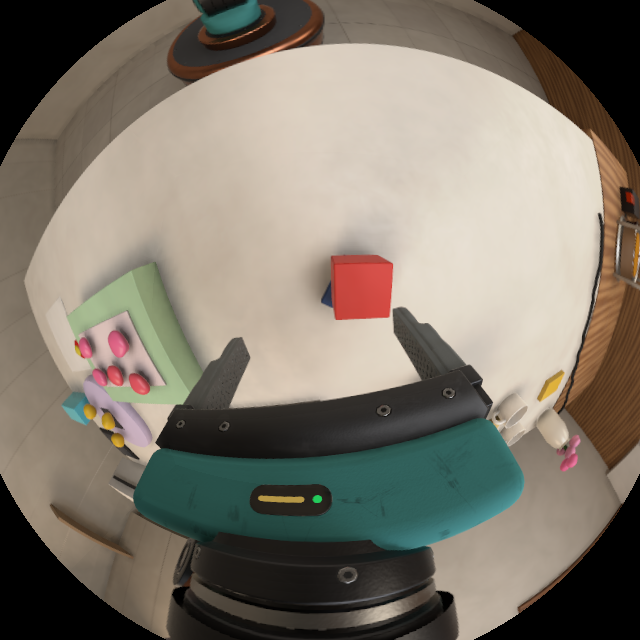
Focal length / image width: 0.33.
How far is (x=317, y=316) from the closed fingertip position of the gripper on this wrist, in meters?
0.15

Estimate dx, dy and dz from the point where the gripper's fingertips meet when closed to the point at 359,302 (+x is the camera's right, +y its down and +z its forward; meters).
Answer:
(0.042, -0.029, 0.063)

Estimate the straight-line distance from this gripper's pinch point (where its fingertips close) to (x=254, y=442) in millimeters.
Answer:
104

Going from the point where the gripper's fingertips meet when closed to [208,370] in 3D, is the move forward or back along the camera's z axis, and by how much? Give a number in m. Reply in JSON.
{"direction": "back", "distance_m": 0.036}

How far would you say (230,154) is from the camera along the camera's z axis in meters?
0.20

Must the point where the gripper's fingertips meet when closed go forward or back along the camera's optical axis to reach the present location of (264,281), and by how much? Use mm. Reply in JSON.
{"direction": "forward", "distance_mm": 127}

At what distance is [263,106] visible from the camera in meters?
0.17

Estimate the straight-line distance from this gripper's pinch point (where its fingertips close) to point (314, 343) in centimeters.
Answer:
17.0

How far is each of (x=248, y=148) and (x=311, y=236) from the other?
150mm

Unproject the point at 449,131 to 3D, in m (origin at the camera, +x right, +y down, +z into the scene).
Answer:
(0.186, -0.270, 0.180)

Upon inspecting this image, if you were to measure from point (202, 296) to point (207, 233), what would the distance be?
9.4 cm

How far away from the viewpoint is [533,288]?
0.911 ft

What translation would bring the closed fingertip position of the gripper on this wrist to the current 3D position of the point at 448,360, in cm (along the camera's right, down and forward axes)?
(5.9, 0.7, -7.0)

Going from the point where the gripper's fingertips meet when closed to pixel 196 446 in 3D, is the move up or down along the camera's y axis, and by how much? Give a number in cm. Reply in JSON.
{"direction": "down", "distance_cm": 2.9}

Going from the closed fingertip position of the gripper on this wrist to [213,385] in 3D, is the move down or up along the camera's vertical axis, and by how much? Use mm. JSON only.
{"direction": "down", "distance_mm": 25}

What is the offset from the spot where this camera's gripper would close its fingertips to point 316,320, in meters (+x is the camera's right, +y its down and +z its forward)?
(-0.003, -0.010, 0.152)

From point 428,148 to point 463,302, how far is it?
241 mm

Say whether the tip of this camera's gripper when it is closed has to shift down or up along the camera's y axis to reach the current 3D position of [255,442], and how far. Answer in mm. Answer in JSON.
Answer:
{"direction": "down", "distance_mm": 24}

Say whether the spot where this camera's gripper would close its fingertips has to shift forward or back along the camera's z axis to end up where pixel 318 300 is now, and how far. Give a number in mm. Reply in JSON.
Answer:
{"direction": "forward", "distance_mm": 140}

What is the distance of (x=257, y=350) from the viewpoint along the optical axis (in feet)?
1.07
